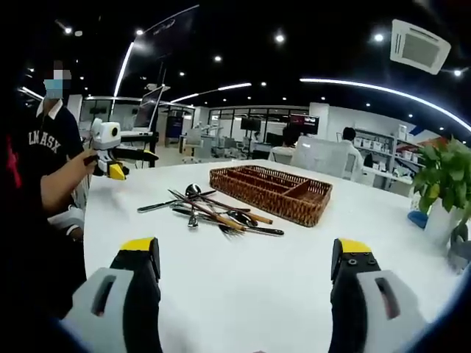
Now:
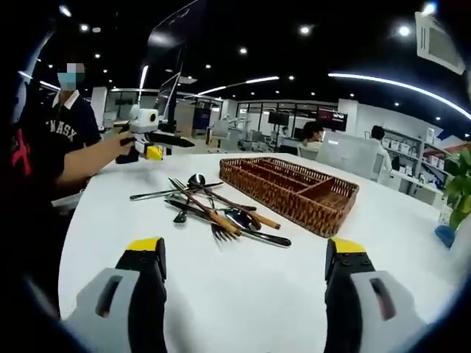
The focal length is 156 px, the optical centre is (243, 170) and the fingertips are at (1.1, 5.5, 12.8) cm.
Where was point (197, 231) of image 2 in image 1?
[208, 232]
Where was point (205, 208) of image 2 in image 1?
[211, 213]
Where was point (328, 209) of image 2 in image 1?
[309, 204]
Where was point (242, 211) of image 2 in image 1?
[239, 213]
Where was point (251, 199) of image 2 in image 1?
[242, 203]
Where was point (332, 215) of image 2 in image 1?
[312, 209]
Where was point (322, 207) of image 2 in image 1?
[304, 203]
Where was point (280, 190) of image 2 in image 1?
[268, 193]
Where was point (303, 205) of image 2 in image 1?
[288, 203]
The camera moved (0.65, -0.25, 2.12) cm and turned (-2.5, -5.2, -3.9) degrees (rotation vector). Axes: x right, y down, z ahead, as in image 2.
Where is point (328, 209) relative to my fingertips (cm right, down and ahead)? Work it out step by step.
In image 1: (309, 204)
Lens distortion: too large to triangulate
Depth by eye: about 25.1 cm
Right of the camera: about 15.8 cm
Down from the camera: about 7.3 cm
Offset = (right, down, depth) - fingertips = (15.8, 7.3, 25.1) - (1.1, 5.5, 12.8) = (14.7, 1.8, 12.3) cm
Between the fingers? no
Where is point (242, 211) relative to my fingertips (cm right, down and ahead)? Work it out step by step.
In image 1: (239, 213)
Lens distortion: small
Corrected for the turn = (239, 213) rotated by (2.5, 5.2, 3.9) degrees = (250, 206)
Shift in x = 250 - 242 = 8 px, too small to triangulate
Depth by eye: about 30.7 cm
Right of the camera = (x - centre x) * depth / focal length = (242 - 243) * 30.7 / 156 = -0.2 cm
Down from the camera = (y - centre y) * depth / focal length = (211 - 170) * 30.7 / 156 = 8.1 cm
Offset = (right, down, depth) - fingertips = (-0.2, 8.1, 30.7) - (1.1, 5.5, 12.8) = (-1.3, 2.6, 17.9) cm
Between the fingers? no
